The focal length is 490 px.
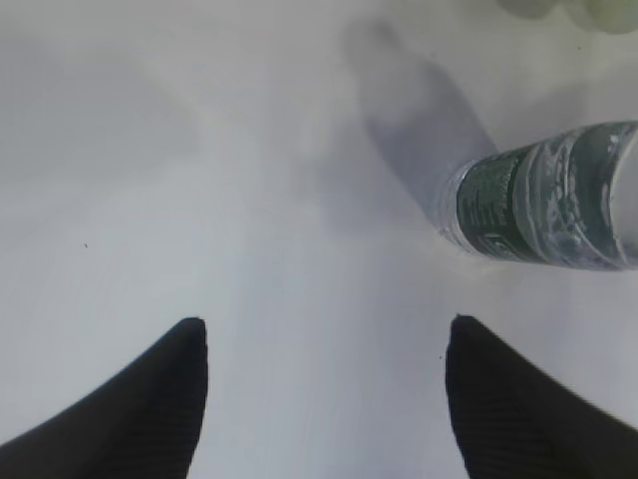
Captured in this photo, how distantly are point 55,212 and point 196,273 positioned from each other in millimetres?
76

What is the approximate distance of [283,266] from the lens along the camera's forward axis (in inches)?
10.47

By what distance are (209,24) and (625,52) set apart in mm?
249

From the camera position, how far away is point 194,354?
0.107 m

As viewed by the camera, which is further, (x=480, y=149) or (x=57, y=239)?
(x=480, y=149)

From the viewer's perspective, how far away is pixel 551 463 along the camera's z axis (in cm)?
7.1

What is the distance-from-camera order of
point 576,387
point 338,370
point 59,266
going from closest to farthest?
point 59,266
point 338,370
point 576,387

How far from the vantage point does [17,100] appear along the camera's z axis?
246 millimetres

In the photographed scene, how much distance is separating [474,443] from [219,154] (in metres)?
0.198

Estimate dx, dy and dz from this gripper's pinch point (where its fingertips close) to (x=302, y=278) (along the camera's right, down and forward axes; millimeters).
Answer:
(-11, -1, 147)

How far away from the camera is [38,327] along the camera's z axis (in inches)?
9.68

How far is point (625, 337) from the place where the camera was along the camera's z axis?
0.300m

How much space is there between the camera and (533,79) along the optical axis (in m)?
0.292

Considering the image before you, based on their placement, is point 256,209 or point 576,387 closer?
point 256,209

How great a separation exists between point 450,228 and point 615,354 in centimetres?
13.6

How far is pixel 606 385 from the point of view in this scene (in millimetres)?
298

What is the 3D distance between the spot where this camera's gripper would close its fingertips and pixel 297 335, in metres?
0.150

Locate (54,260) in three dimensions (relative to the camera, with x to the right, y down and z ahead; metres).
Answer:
(-0.132, 0.019, 0.247)

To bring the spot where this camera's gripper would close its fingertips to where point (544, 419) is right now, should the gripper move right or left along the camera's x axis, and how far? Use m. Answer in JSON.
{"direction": "right", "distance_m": 0.032}

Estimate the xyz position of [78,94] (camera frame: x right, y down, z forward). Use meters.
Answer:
(-0.122, -0.065, 0.250)

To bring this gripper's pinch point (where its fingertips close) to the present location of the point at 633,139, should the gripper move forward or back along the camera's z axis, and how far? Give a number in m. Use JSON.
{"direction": "forward", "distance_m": 0.046}

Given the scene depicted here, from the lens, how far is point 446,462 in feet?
0.919

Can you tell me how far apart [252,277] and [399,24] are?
16.4 centimetres

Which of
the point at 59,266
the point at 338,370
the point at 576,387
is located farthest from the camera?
the point at 576,387

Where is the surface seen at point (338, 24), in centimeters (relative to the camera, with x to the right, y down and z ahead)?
(1.1, -11.0, 27.3)

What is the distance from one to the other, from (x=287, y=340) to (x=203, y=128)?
12.2 centimetres
